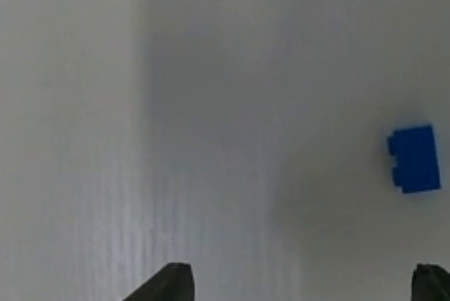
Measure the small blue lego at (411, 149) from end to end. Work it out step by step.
True size ~ 1.7 cm
Endpoints: (408, 125), (418, 194)
Apparent size = sqrt((418 - 408)**2 + (194 - 125)**2) = 70 px
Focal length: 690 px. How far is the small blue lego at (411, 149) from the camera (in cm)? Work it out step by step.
Depth = focal length * true size / apparent size = 690 * 1.7 / 70 = 16.8 cm
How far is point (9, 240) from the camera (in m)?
0.190
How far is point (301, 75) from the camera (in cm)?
17.3
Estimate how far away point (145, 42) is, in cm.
17.7
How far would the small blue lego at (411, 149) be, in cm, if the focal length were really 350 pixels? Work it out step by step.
Depth = focal length * true size / apparent size = 350 * 1.7 / 70 = 8.5 cm
